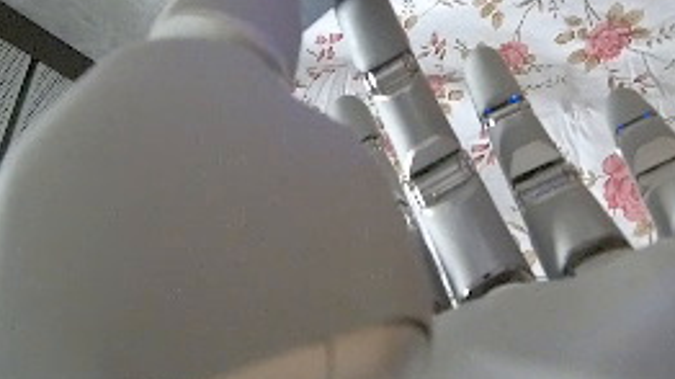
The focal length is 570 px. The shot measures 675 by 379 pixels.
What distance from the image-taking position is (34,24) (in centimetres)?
151.6

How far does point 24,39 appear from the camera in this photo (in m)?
1.50

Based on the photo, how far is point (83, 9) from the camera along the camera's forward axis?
1438 millimetres

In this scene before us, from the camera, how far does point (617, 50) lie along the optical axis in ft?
2.19

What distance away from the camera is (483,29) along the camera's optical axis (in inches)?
31.16

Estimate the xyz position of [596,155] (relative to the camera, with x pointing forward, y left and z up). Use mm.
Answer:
(620, -297, 35)

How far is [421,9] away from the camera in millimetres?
861

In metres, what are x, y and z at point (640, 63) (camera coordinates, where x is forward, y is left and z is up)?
(0.643, -0.367, 0.140)

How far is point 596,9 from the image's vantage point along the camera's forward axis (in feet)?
2.31

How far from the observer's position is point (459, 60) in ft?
2.61

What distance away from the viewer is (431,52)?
0.83m

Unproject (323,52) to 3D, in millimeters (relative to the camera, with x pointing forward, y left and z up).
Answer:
(939, 18, 207)
